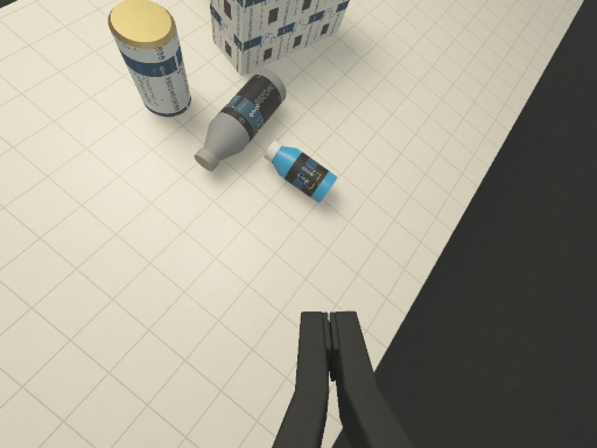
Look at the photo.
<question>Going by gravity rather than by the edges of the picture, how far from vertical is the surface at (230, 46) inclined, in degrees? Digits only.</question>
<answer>0</answer>
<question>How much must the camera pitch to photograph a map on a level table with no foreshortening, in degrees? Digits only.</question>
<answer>20</answer>
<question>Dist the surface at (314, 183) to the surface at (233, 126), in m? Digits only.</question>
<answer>0.13</answer>
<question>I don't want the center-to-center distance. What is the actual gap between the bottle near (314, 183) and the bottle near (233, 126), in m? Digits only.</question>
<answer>0.03</answer>
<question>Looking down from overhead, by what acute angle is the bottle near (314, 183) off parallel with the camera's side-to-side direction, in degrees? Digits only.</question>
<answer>33</answer>
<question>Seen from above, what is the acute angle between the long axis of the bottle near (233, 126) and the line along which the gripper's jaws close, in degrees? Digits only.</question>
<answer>58</answer>
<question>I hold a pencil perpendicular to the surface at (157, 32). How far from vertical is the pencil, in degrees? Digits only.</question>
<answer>1</answer>
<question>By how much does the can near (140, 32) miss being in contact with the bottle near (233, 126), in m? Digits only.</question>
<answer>0.05</answer>
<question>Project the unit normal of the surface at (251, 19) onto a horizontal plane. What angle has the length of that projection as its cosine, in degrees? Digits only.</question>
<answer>0</answer>
